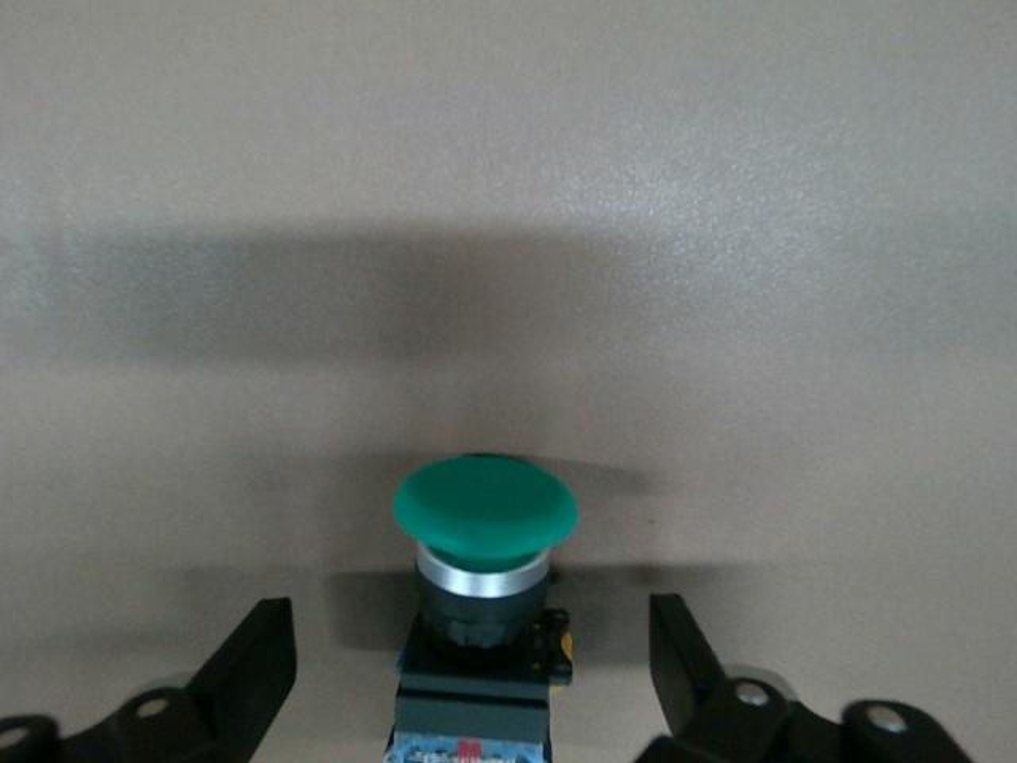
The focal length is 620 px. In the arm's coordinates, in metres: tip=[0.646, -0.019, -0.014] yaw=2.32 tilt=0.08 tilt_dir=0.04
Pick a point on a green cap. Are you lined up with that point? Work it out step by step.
Green cap: pixel (488, 512)
Spot straight below the gripper: (471, 607)
Gap right in the picture ≈ 0.007 m
Gap up in the picture ≈ 0.040 m
Picture right, in the arm's axes = (cos(yaw), sin(yaw)) = (cos(2.32), sin(2.32)) = (-0.681, 0.732)
Picture up, in the arm's axes = (-sin(yaw), cos(yaw)) = (-0.732, -0.681)
Move = gap right × picture right + gap up × picture up = 0.007 × (-0.681, 0.732) + 0.040 × (-0.732, -0.681) = (-0.034, -0.022) m
Target = tip + move = (0.646, -0.019) + (-0.034, -0.022) = (0.612, -0.041) m
Distance to move = √((-0.034)² + (-0.022)²) = 0.040 m
Lined up (within 0.02 m)? 0.040 ≥ 0.02, so no
